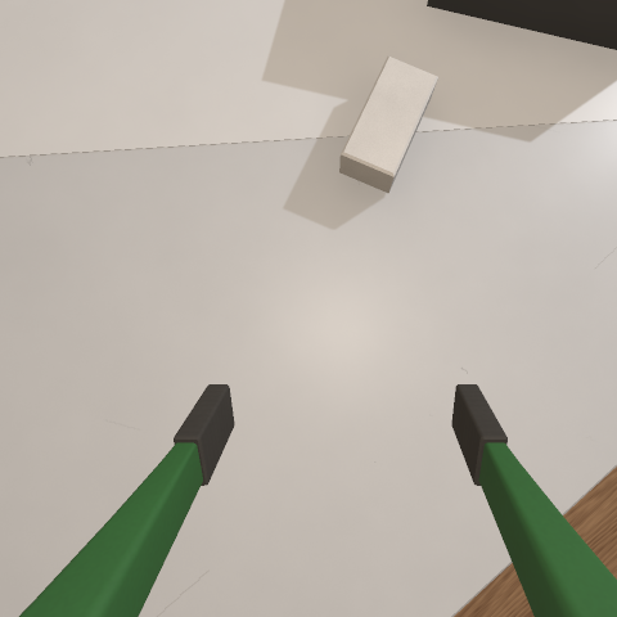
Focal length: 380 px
[INFO] L/R of the block w.r.t. gripper: right
[INFO] remaining stroke from fingertips to the spot at pixel <122, 48>: 0.164 meters
[INFO] finger alignment to the spot at pixel <395, 615>: right: 0.023 meters; down: 0.129 meters
[INFO] three-part fingertip move to the spot at pixel <136, 447>: left: 0.100 meters; down: 0.062 meters; forward: 0.053 meters
[INFO] TCP lateral offset to the spot at pixel <122, 48>: left: 0.129 meters
